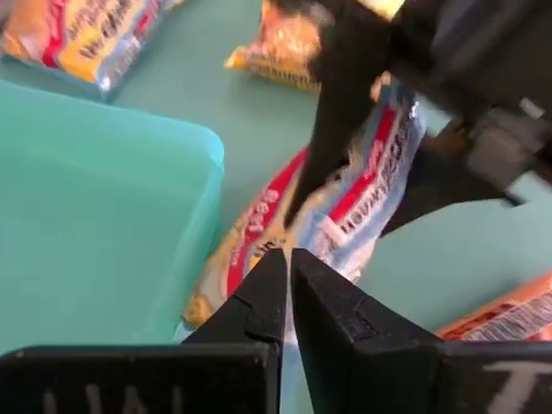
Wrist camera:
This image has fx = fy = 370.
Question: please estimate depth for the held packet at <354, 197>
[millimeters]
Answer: approximately 142 millimeters

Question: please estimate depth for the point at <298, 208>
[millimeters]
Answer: approximately 152 millimeters

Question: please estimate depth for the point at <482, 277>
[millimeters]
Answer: approximately 230 millimeters

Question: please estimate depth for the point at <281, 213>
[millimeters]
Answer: approximately 159 millimeters

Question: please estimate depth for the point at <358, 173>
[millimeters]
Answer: approximately 142 millimeters

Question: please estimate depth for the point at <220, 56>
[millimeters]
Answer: approximately 323 millimeters

